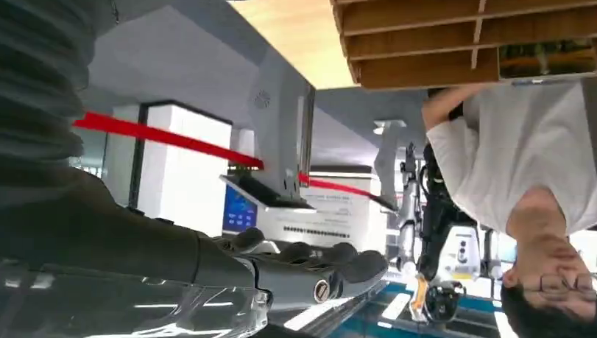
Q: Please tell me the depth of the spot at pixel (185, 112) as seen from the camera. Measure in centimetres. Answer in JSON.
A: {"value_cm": 343.0}
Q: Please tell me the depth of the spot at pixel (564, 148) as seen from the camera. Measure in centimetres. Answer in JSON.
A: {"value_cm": 84.8}
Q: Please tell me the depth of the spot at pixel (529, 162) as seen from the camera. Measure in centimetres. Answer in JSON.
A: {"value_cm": 86.2}
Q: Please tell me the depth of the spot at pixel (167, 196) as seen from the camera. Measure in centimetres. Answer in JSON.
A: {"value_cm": 322.1}
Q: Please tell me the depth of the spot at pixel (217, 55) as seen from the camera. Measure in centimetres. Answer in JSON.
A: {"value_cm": 229.0}
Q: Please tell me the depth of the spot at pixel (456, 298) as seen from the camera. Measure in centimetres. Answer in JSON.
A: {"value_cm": 193.5}
